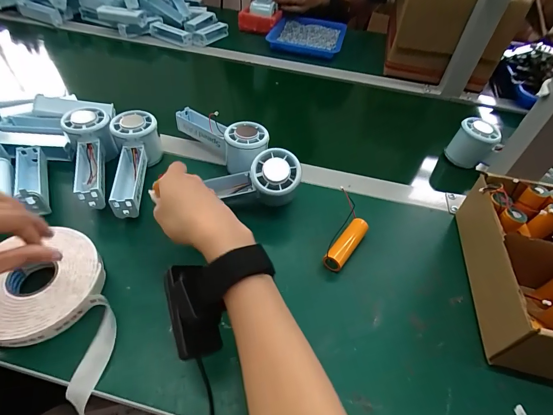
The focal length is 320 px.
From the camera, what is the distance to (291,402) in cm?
21.0

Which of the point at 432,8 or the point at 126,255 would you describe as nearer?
the point at 126,255

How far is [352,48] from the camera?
0.781m

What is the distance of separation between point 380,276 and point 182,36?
0.676 metres

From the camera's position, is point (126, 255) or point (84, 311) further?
point (126, 255)

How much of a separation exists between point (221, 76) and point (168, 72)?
13.5 cm

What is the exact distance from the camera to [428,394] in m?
0.276

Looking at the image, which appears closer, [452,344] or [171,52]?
[452,344]

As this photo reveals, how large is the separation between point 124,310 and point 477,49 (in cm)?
71.1

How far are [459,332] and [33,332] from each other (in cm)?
39.2

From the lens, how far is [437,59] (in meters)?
0.647

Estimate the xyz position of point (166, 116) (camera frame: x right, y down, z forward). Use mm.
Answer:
(-343, -284, 995)

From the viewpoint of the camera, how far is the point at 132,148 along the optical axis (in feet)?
1.362

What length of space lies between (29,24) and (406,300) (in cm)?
100.6

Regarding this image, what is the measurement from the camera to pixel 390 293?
34.2 centimetres

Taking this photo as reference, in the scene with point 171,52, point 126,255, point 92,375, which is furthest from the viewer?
point 171,52

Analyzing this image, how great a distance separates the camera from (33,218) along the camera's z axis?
0.886 ft

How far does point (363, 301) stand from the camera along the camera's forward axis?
33.2cm

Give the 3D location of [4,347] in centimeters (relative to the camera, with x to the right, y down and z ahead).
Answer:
(-23.9, 12.3, 28.0)

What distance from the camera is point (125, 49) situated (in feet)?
2.528

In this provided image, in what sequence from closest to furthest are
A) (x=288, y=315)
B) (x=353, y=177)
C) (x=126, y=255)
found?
(x=288, y=315) < (x=126, y=255) < (x=353, y=177)

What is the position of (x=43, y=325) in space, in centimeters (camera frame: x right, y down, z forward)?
(-20.3, 10.2, 27.7)

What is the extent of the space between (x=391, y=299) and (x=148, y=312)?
24.7 centimetres
